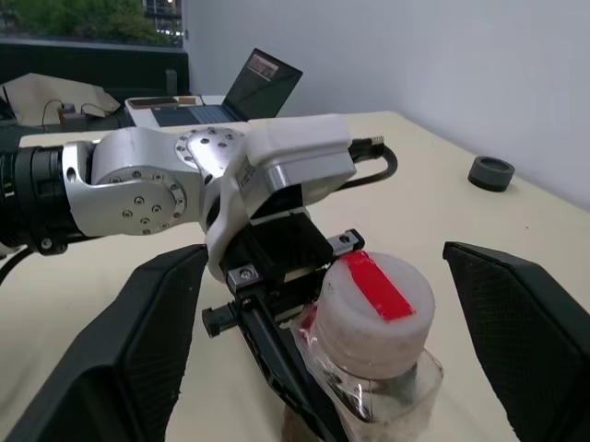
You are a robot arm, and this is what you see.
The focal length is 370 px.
Quick one: the spot at column 253, row 205 or the spot at column 179, row 369, which is farther out from the camera? Use a full sentence. Answer: Comparing the spot at column 179, row 369 with the spot at column 253, row 205, the object at greater depth is the spot at column 253, row 205.
What depth does the camera see the spot at column 253, row 168 at? Measure in centimeters. Use a full sentence. Answer: In camera coordinates, the spot at column 253, row 168 has a depth of 14.5 cm.
The spot at column 216, row 170 or the spot at column 490, row 362: which one is nearer the camera? Use a full sentence. Answer: Looking at the spot at column 216, row 170 and the spot at column 490, row 362, what sits nearer the lens is the spot at column 490, row 362.
